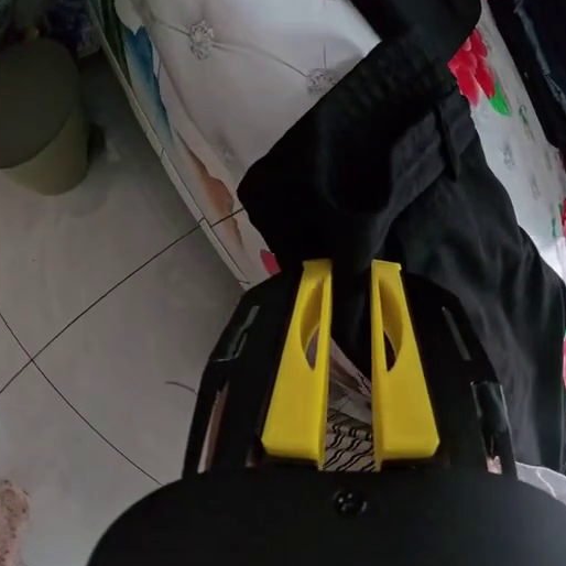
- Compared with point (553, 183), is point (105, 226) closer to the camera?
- No
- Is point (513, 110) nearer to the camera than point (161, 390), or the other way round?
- Point (513, 110)
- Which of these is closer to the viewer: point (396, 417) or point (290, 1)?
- Point (396, 417)
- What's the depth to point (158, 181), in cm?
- 88.2 centimeters
